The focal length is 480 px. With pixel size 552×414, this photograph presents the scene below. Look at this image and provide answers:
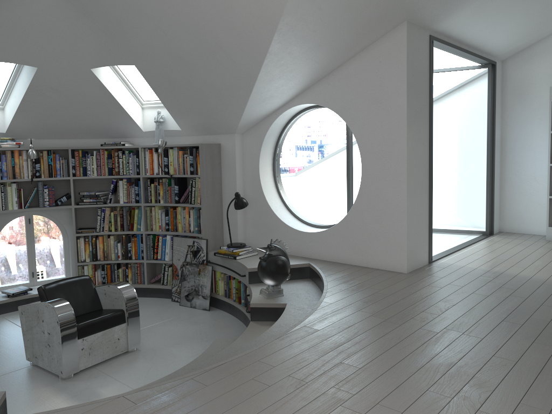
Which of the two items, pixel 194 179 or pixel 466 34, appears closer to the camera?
pixel 466 34

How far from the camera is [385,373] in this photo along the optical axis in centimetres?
262

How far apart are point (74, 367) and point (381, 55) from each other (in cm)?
407

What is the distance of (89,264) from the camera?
21.0 feet

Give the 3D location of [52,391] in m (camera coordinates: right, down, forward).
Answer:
(-1.84, 1.64, 3.93)

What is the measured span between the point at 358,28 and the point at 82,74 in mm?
3205

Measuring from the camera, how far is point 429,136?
503 cm

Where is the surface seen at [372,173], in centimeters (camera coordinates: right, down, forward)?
(100, -19, 492)

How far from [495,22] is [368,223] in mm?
2702

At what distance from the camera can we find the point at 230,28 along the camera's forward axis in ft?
13.5

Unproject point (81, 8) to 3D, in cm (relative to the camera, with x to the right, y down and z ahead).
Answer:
(-189, -179, 465)

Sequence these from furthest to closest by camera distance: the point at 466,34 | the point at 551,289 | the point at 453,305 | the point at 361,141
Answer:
the point at 466,34 → the point at 361,141 → the point at 551,289 → the point at 453,305

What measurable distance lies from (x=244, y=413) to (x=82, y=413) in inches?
30.8

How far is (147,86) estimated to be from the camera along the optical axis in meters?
19.5

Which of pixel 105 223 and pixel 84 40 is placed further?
pixel 105 223

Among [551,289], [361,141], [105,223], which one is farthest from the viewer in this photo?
[105,223]

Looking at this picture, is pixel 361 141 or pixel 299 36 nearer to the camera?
pixel 299 36

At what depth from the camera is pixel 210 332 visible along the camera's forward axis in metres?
5.15

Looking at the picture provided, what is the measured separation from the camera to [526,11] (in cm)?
532

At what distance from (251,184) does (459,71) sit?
3670cm

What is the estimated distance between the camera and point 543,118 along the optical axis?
6.53 m

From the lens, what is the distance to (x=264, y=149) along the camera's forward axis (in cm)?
596

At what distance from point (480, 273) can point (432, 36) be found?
8.06ft
